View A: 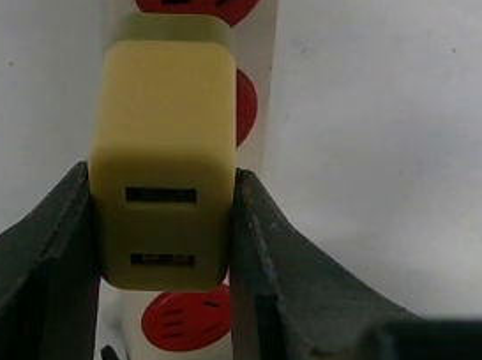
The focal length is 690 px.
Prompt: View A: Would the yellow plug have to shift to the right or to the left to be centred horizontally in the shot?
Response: Right.

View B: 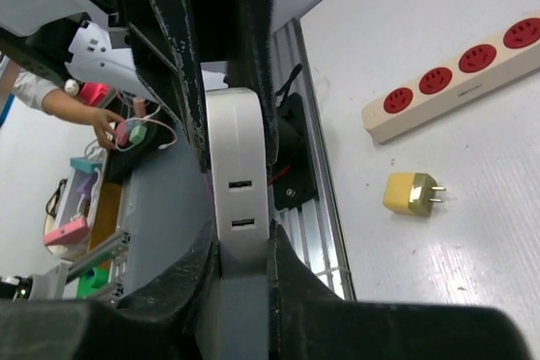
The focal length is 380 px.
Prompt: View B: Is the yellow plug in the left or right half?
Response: Right.

